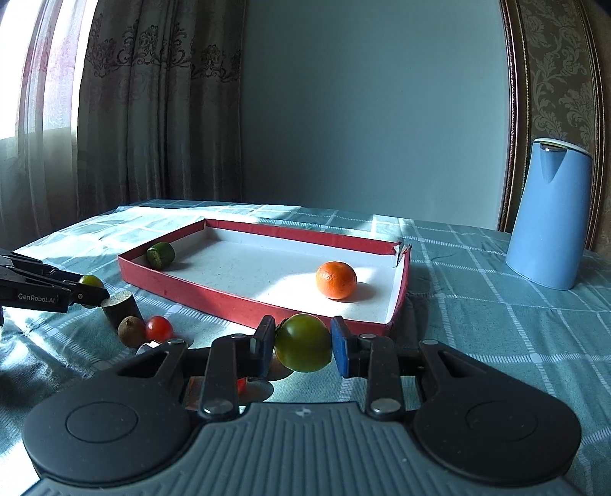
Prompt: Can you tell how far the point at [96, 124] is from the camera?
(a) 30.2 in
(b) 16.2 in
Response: (a)

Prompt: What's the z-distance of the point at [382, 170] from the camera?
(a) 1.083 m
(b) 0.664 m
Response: (a)

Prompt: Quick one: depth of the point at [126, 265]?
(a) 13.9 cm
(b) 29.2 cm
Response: (b)

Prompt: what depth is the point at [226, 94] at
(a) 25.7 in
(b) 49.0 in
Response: (b)

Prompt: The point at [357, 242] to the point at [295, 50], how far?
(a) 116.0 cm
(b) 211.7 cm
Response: (a)

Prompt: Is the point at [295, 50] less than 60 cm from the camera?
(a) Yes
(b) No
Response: (b)

